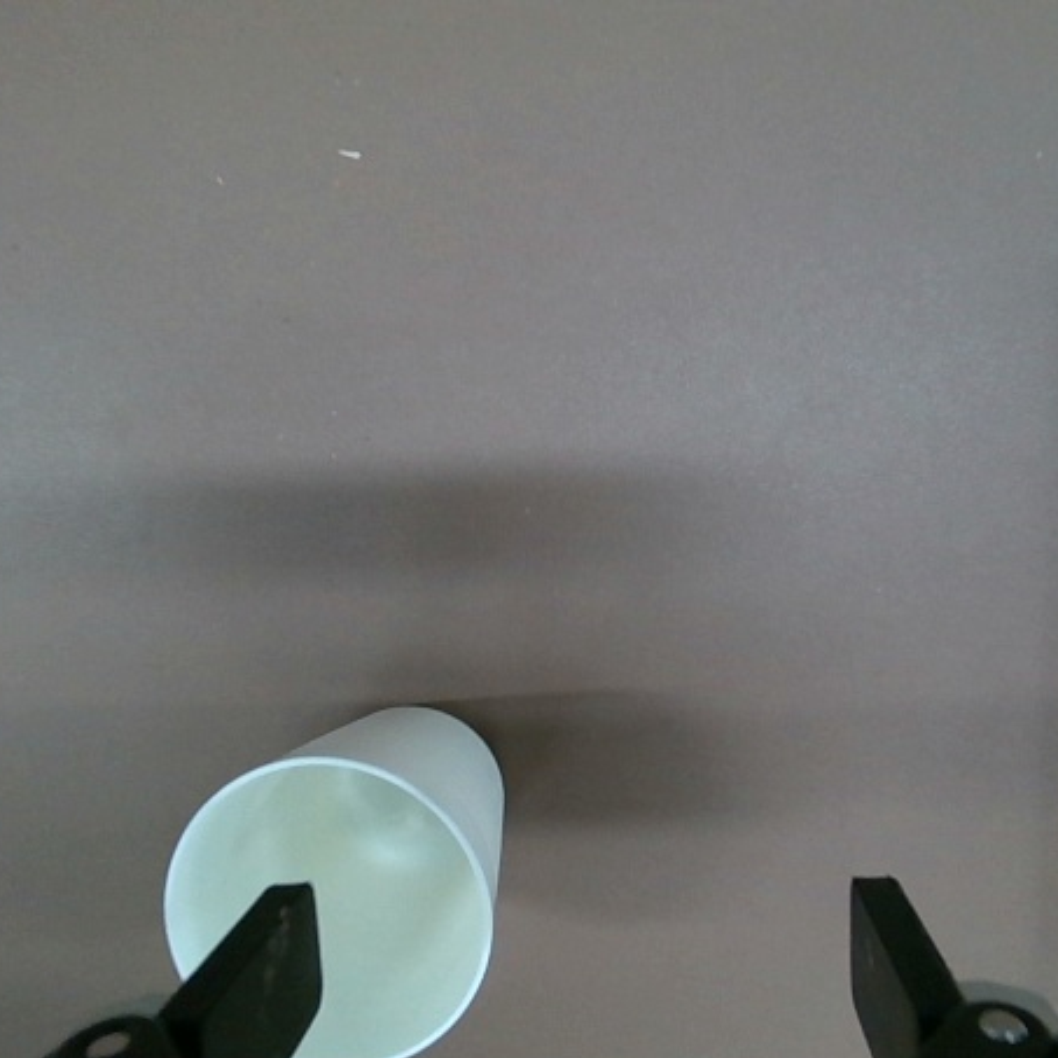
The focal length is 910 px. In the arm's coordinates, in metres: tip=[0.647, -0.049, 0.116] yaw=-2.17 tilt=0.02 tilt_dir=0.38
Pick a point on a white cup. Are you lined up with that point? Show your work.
White cup: pixel (381, 816)
Where the gripper would land: (611, 716)
Error right in the image ≈ -0.073 m
Error up in the image ≈ -0.030 m
Image right, in the arm's axes = (cos(yaw), sin(yaw)) = (cos(-2.17), sin(-2.17)) = (-0.564, -0.826)
Image up, in the arm's axes = (-sin(yaw), cos(yaw)) = (0.826, -0.564)
Move = error right × image right + error up × image up = -0.073 × (-0.564, -0.826) + (-0.030) × (0.826, -0.564) = (0.016, 0.077) m
Goal = tip + move = (0.647, -0.049) + (0.016, 0.077) = (0.663, 0.028) m
Distance to move = √(0.016² + 0.077²) = 0.079 m
Lined up (within 0.02 m)? 0.079 ≥ 0.02, so no
